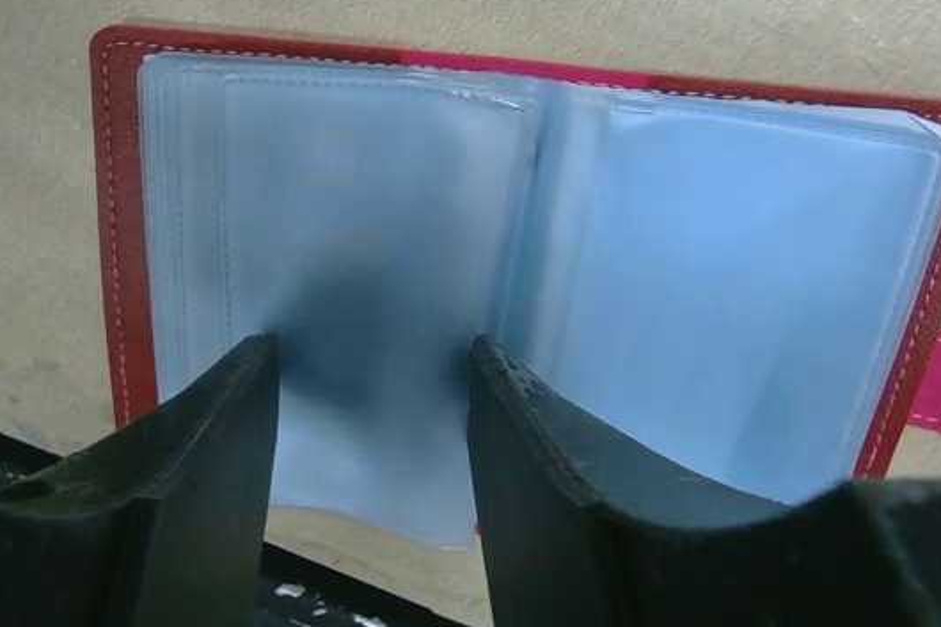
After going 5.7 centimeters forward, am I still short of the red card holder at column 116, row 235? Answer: No
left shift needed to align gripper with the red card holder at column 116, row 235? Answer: Yes
